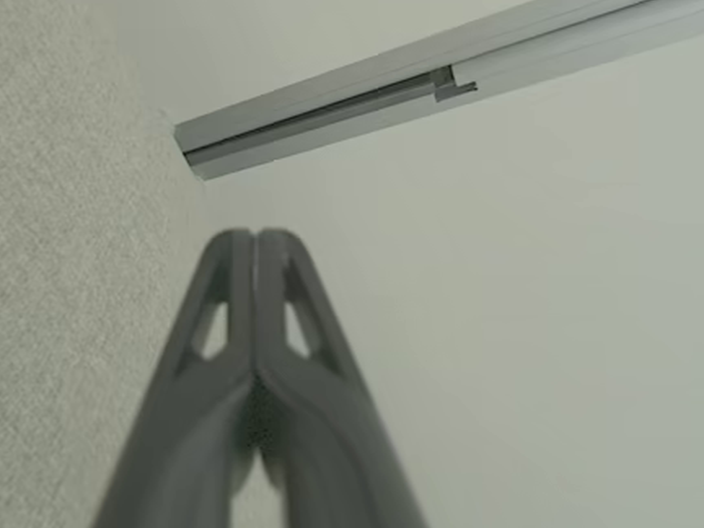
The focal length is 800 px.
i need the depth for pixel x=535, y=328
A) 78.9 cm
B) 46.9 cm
A)
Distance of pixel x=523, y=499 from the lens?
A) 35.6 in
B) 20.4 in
A)
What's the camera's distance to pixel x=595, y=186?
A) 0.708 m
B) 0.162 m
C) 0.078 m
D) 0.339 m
A)
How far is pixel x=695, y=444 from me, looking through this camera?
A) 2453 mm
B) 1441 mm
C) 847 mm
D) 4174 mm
C)
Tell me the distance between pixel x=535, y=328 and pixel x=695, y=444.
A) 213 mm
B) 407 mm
A)
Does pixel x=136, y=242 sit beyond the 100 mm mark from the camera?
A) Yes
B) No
A)
